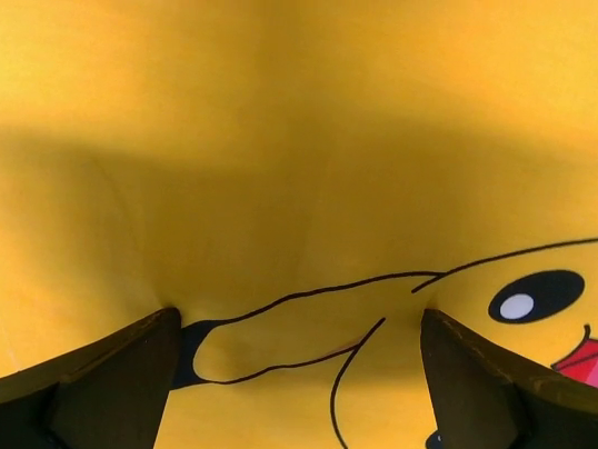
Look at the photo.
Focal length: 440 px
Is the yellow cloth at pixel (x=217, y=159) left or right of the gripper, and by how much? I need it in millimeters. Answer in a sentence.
The left/right gap between the gripper fingers and the yellow cloth at pixel (x=217, y=159) measures 20 mm to the left.
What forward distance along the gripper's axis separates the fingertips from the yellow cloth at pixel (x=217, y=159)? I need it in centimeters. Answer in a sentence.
In the gripper's forward direction, the gap from the tips to the yellow cloth at pixel (x=217, y=159) measures 1.2 cm.
